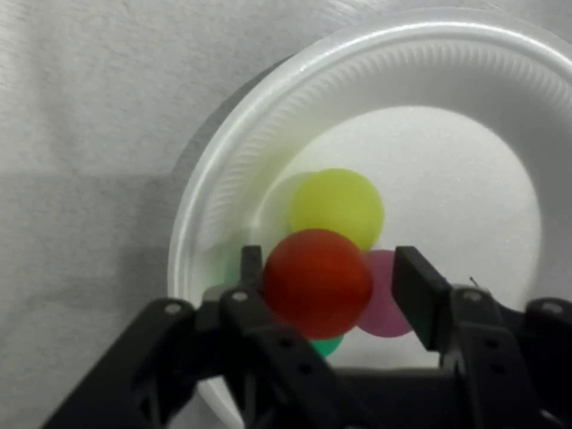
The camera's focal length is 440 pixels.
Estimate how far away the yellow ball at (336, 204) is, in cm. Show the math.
Actual size: about 4.2 cm
Edge pixels: (293, 194), (383, 216)
Apparent size = sqrt((383 - 293)^2 + (216 - 194)^2) = 93 px
Depth = focal length * actual size / apparent size = 440 * 4.2 / 93 = 19.9 cm
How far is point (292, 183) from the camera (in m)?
0.20
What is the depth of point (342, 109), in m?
0.19
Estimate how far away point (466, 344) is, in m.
0.10
